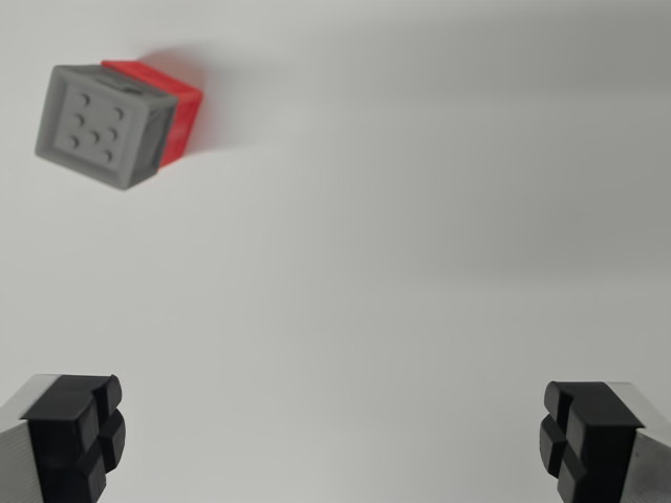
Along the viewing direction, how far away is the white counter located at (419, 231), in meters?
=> About 0.424 m.
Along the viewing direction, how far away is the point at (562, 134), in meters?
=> About 0.397 m.
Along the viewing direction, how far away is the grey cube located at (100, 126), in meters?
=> About 0.305 m.
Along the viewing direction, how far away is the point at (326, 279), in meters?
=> About 0.440 m.
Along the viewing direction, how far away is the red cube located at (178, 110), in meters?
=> About 0.355 m.
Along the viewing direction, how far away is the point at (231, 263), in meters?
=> About 0.439 m.
